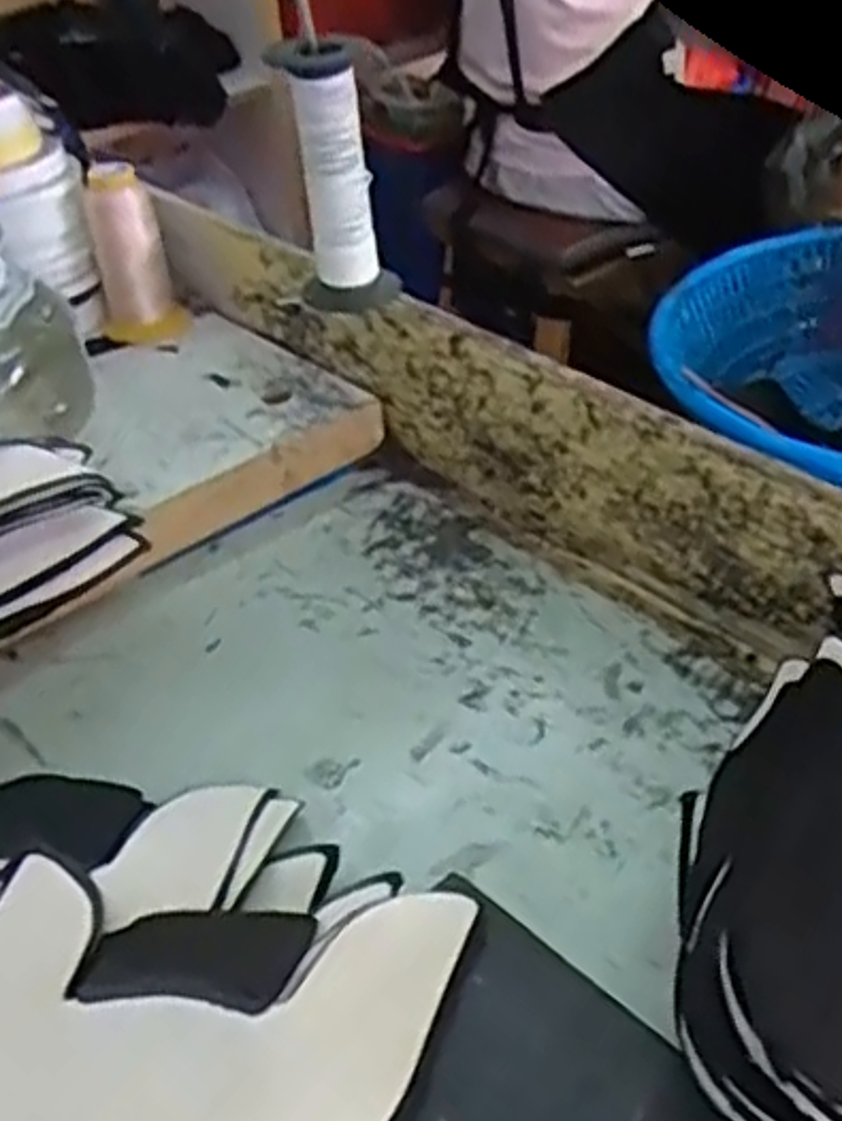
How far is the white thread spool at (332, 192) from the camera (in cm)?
69.3
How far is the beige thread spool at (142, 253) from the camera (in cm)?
83.0
